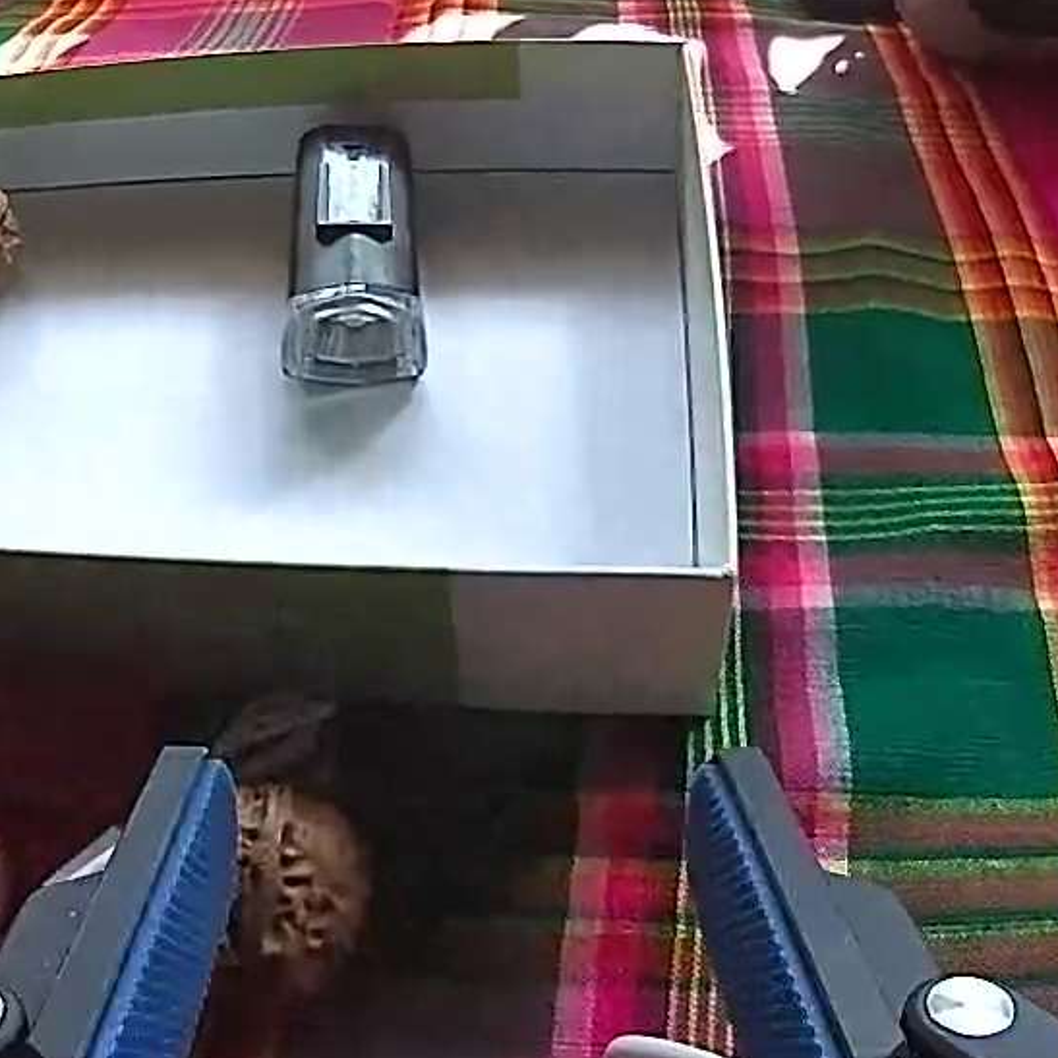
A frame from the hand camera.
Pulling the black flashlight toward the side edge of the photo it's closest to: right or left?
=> left
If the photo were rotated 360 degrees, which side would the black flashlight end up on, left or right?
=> left
